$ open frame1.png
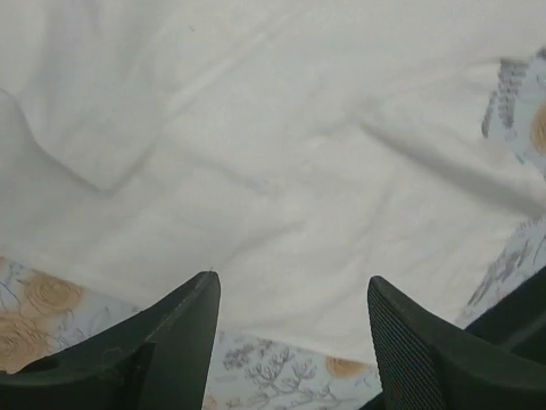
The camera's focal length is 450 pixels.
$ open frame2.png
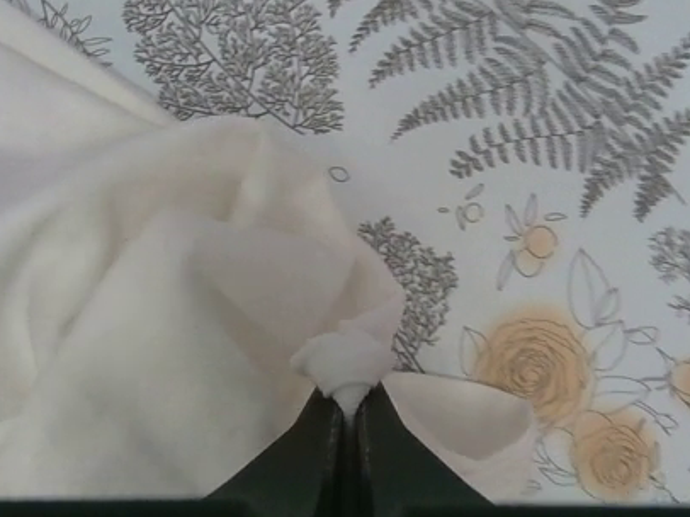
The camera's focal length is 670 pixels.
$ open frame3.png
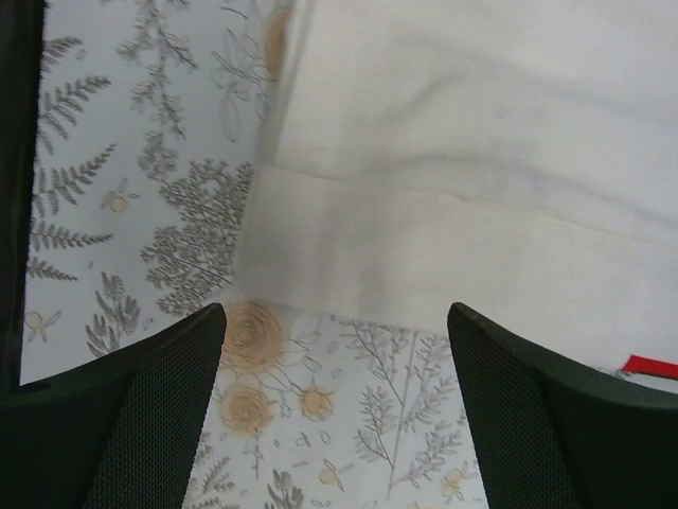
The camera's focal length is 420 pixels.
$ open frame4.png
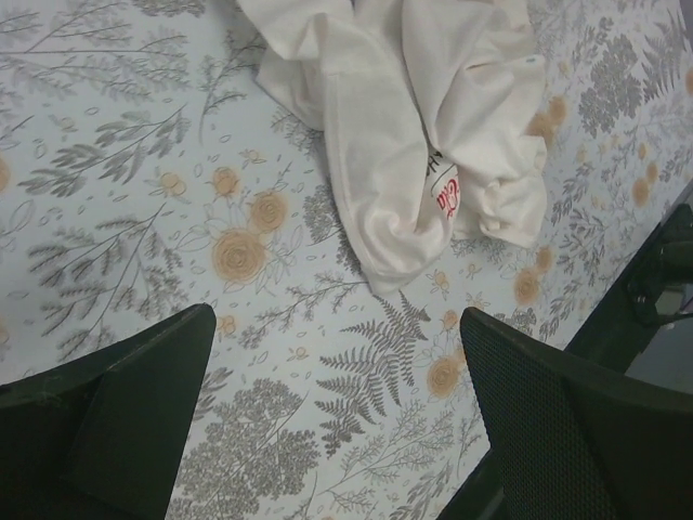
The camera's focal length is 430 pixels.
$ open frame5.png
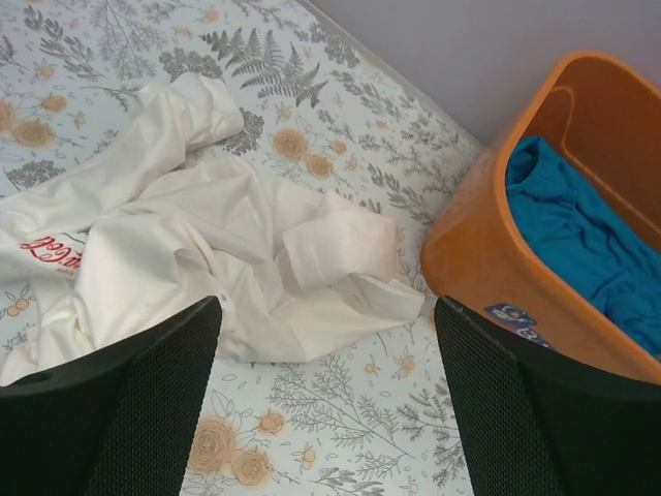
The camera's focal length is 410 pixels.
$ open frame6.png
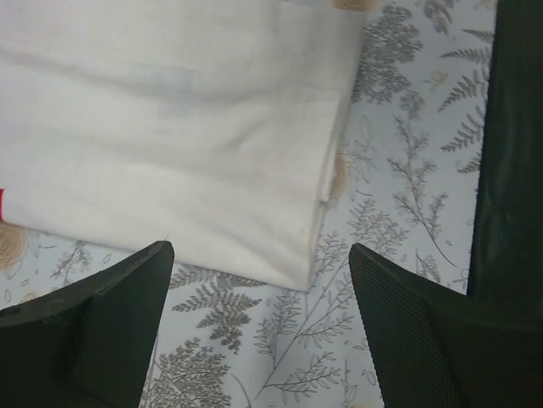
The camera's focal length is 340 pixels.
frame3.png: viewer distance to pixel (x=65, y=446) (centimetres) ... 7
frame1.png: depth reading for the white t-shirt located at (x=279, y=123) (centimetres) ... 24
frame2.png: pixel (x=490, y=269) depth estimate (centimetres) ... 22
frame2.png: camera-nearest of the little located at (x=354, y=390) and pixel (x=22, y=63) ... little located at (x=354, y=390)
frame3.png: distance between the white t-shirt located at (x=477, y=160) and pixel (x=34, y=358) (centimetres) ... 25
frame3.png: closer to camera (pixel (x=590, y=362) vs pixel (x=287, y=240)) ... pixel (x=287, y=240)
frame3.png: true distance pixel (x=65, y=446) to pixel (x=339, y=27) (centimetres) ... 19
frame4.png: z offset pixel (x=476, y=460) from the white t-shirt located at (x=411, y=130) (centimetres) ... 12
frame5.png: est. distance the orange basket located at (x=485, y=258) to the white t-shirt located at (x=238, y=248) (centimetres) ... 22
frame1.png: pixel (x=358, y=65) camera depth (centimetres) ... 24
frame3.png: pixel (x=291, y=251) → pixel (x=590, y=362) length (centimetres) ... 19
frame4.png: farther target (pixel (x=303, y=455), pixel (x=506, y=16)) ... pixel (x=506, y=16)
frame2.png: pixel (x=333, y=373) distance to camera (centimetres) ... 13
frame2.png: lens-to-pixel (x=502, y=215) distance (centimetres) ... 22
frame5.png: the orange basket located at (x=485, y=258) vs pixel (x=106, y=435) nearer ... pixel (x=106, y=435)
